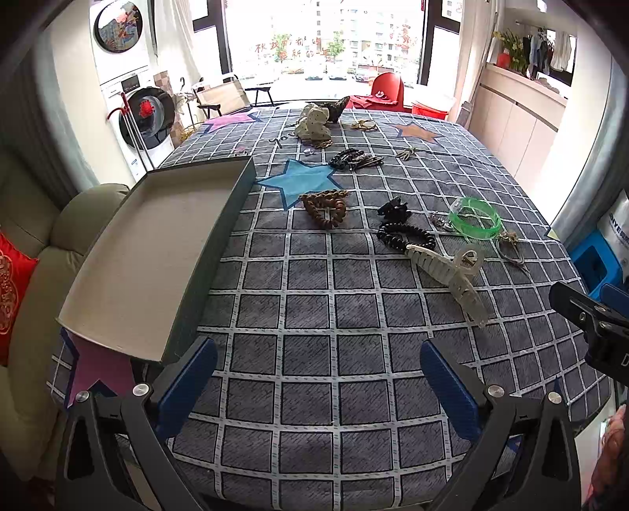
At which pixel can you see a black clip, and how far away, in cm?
(393, 208), 26.9 cm

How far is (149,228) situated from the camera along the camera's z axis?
27.8 centimetres

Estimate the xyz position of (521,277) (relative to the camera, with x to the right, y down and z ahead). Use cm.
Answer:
(25.1, 1.0, 22.1)

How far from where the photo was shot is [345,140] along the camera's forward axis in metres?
0.415

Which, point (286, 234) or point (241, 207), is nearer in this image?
point (286, 234)

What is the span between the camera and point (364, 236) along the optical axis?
25.8cm

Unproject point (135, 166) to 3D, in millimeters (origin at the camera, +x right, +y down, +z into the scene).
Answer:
(-1051, -592, 1018)

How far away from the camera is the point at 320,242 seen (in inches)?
9.98

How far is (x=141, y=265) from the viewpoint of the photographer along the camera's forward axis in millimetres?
239

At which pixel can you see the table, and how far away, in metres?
(354,393), 0.164 metres

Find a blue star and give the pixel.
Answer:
(298, 181)

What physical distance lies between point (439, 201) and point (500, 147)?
1.788m

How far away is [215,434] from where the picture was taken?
14.1cm

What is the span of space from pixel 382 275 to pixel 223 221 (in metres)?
0.172

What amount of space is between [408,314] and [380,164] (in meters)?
0.260

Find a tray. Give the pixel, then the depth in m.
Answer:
(149,251), 0.252 m

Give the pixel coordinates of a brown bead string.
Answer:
[324,206]

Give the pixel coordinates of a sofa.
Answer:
(47, 243)

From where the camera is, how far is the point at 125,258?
0.246 m

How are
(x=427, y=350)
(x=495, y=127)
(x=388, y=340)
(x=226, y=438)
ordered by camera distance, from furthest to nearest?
(x=495, y=127) > (x=388, y=340) > (x=226, y=438) > (x=427, y=350)

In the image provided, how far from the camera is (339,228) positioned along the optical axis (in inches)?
10.57

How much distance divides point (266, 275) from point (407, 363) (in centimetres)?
15.0

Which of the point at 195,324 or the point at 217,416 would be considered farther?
the point at 195,324
